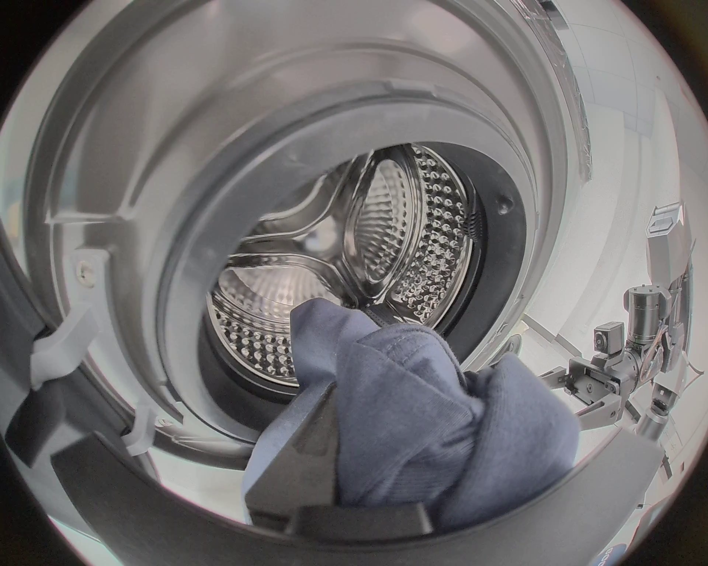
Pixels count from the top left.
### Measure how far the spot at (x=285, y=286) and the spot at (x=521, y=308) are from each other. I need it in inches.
17.1 in.

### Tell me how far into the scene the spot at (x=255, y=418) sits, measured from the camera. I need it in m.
0.136 m.

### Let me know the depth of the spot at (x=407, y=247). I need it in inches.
17.9 in.

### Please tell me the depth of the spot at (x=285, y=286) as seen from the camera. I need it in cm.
39.1 cm.

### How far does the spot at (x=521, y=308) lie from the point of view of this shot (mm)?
233 mm.

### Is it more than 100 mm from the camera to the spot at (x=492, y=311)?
Yep.

